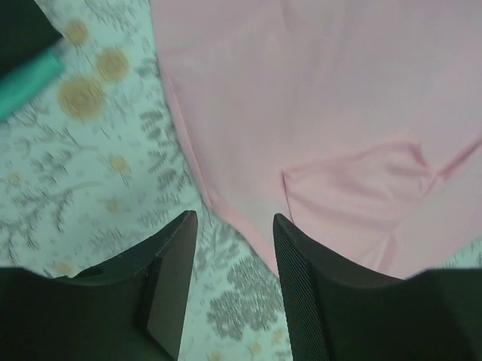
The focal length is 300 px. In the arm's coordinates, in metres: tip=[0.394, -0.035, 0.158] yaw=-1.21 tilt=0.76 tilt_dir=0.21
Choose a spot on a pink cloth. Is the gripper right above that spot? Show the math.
Pink cloth: at (328, 114)
Where the gripper would land: (213, 182)
Gap right in the picture ≈ 0.115 m
Gap up in the picture ≈ 0.068 m
Picture right, in the arm's axes = (cos(yaw), sin(yaw)) = (cos(-1.21), sin(-1.21)) = (0.353, -0.936)
Picture up, in the arm's axes = (-sin(yaw), cos(yaw)) = (0.936, 0.353)
Move = gap right × picture right + gap up × picture up = 0.115 × (0.353, -0.936) + 0.068 × (0.936, 0.353) = (0.104, -0.084) m
Target = tip + move = (0.394, -0.035) + (0.104, -0.084) = (0.498, -0.119) m
Distance to move = √(0.104² + (-0.084)²) = 0.134 m
Lined up (within 0.02 m)? 0.134 ≥ 0.02, so no
